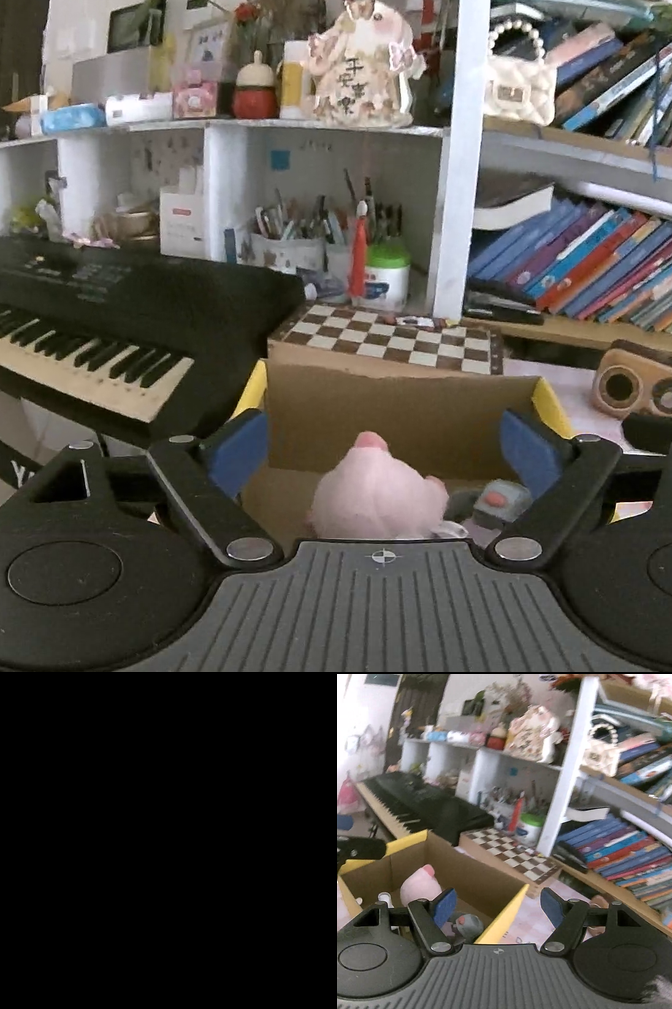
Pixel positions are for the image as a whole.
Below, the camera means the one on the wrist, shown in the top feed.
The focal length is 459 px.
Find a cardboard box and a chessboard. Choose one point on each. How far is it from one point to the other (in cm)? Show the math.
Cardboard box: pixel (385, 421), depth: about 37.4 cm
Chessboard: pixel (391, 338), depth: about 57.2 cm
Gap across the image: about 5.5 cm
Depth gap = 57.2 - 37.4 = 19.8 cm
Straight-line distance = sqrt(gap across the image^2 + depth gap^2) = sqrt(5.5^2 + 19.8^2) = 20.5 cm
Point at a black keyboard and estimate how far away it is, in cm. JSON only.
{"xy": [78, 304], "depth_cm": 58.9}
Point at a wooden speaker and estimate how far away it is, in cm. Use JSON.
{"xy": [645, 390], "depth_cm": 47.2}
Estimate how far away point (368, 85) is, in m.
0.54
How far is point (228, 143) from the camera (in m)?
0.73
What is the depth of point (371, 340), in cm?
56.3
